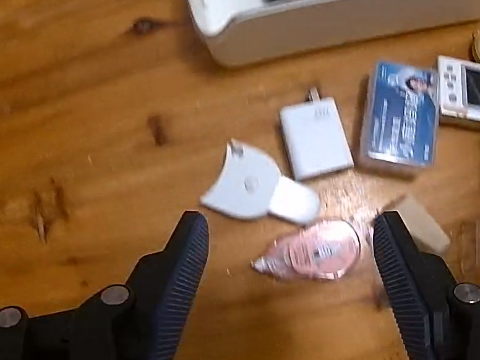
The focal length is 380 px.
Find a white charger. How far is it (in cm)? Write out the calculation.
Location: (315, 136)
Edges: (304, 101), (325, 175)
Apparent size = sqrt((325 - 304)**2 + (175 - 101)**2) = 77 px
Physical size ~ 5.8 cm
Depth = focal length * physical size / apparent size = 380 * 5.8 / 77 = 28.6 cm
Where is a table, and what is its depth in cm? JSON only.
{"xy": [69, 81], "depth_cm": 31.8}
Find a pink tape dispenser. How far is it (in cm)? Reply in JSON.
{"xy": [317, 250], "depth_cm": 26.1}
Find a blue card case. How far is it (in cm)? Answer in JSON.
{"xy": [401, 119], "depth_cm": 27.9}
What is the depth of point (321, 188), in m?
0.293
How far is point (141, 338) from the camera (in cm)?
6.4
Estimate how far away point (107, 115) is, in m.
0.308
